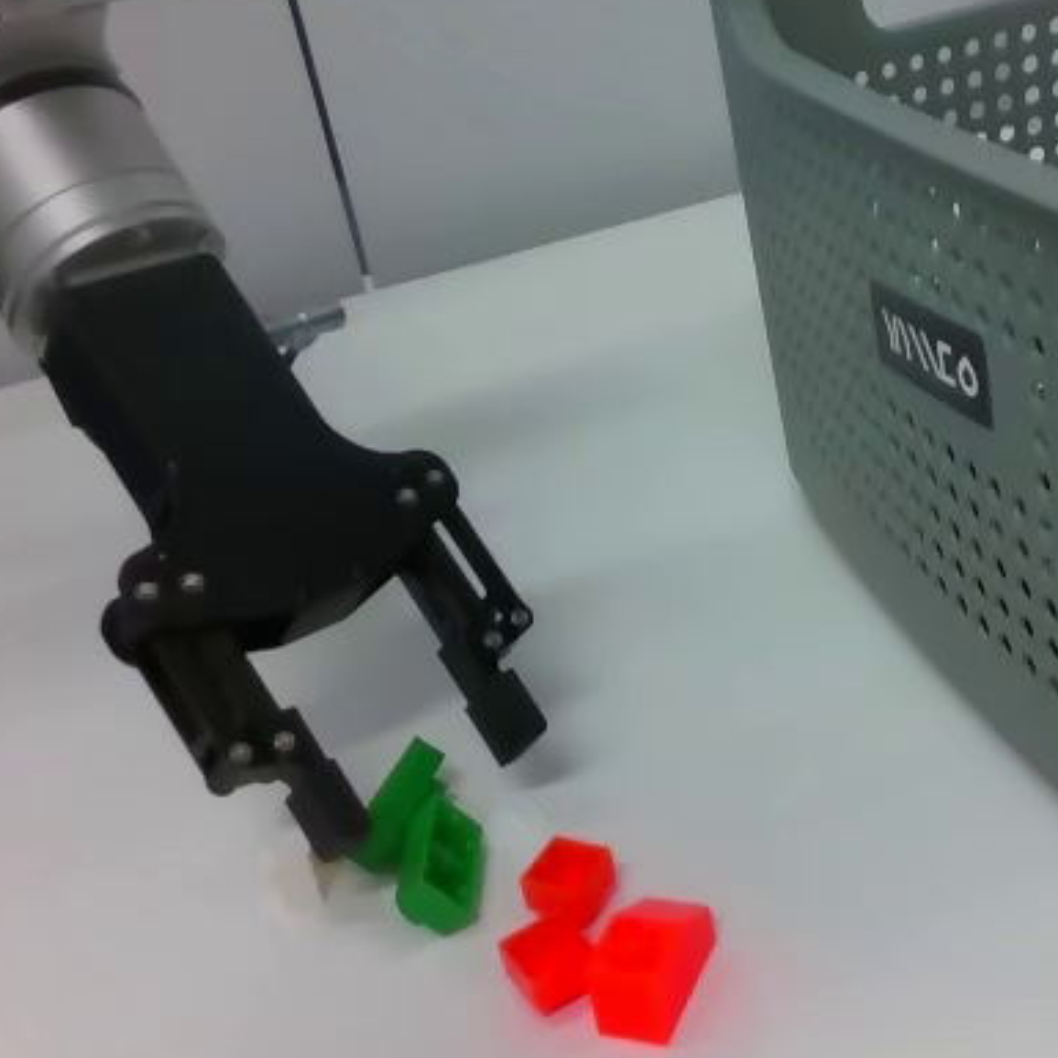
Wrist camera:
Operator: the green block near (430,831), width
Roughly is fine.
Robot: 20 mm
